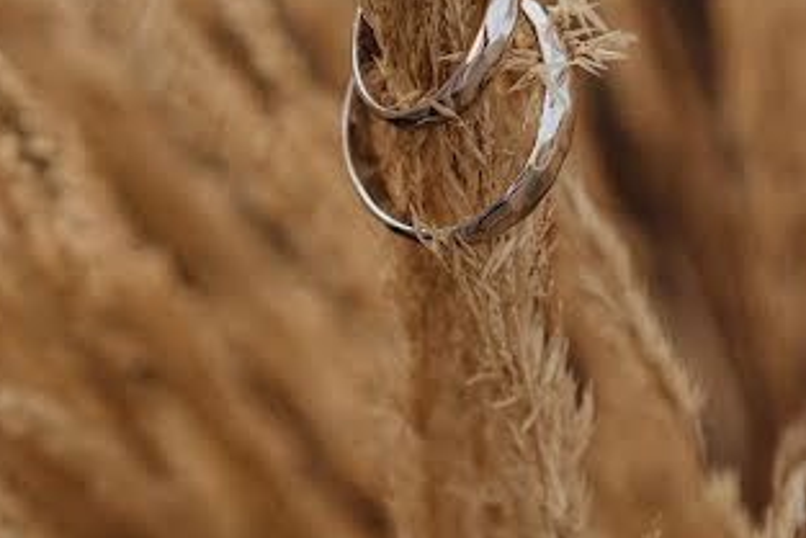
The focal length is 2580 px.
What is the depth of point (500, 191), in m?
0.227
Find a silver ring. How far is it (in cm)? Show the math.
Position in the image: (526, 178)
Endpoints: (382, 225), (570, 91)
Size in the image = √((570 - 382)² + (225 - 91)²) = 231 px
Physical size ≈ 2.0 cm
Distance = focal length × physical size / size in the image = 2580 × 2.0 / 231 = 22.3 cm
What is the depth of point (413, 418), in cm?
25.6
